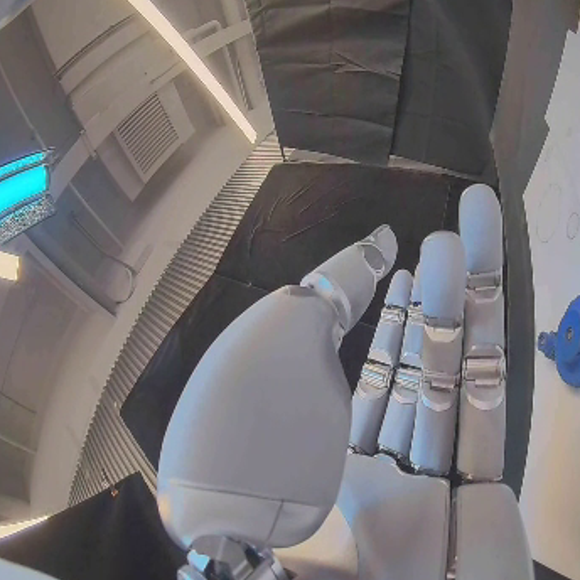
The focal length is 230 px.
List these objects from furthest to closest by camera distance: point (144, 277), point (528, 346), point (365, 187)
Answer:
point (144, 277)
point (365, 187)
point (528, 346)

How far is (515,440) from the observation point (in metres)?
0.14

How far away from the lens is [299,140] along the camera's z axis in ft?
4.83

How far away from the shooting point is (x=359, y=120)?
3.611 feet

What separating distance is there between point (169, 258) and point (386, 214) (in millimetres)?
1424

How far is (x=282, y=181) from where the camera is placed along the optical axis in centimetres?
151.5

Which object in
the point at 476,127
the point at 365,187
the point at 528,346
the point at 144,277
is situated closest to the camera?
the point at 528,346

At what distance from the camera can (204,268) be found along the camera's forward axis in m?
1.35

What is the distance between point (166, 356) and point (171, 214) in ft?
3.78

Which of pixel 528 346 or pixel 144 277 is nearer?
pixel 528 346

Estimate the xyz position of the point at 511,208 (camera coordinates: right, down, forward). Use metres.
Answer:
(0.360, -0.124, 0.260)

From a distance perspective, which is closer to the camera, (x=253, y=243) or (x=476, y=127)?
(x=476, y=127)

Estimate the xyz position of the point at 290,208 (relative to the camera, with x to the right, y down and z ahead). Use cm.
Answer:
(-0.1, -37.7, 130.8)

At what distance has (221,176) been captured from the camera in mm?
1991

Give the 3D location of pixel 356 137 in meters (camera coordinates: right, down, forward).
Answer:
(0.356, -0.712, 1.191)

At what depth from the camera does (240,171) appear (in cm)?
192.9

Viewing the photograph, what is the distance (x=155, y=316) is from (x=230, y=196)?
0.89 metres

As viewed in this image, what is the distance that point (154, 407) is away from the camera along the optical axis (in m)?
0.91

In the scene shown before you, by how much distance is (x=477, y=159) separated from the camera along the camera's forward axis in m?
0.81

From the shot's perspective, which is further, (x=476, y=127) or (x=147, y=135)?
(x=147, y=135)

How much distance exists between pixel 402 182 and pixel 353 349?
0.79 meters

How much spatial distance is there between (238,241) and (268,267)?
1.065 feet

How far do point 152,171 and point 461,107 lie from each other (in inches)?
90.58
